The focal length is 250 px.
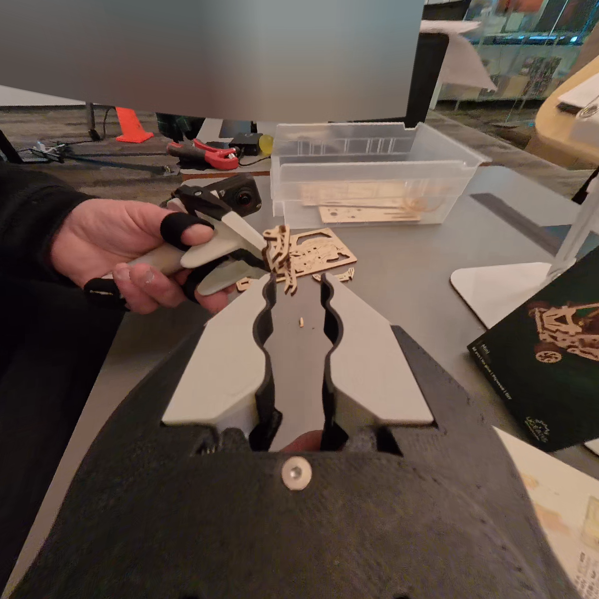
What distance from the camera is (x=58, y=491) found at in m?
0.172

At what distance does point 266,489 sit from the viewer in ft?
0.155

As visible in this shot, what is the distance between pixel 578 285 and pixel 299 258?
265 millimetres

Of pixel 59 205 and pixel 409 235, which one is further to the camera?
pixel 409 235

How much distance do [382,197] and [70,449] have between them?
17.30 inches

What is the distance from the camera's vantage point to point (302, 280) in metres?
0.324

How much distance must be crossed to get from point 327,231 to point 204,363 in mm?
350

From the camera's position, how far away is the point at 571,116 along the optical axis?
0.230 metres

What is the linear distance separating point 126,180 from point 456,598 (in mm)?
2857

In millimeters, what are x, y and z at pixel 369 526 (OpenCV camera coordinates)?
(12, 39, 43)

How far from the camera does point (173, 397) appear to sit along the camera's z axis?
68mm

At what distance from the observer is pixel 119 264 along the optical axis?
0.207m

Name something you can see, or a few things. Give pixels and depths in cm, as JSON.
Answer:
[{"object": "partly built wooden assembly", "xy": [280, 256], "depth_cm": 16.2}, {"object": "small wood crumb", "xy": [301, 321], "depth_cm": 27.3}, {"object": "dark kit box", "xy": [551, 356], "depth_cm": 18.2}, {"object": "punched-out wooden sheet", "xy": [324, 256], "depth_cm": 35.3}]

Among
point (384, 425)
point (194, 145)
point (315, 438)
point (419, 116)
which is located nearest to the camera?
point (384, 425)

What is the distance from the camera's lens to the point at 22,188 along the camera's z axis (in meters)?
0.195

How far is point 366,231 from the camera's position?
0.405m

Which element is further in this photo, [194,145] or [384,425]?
[194,145]

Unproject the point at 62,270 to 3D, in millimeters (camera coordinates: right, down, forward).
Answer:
(-200, -25, 212)
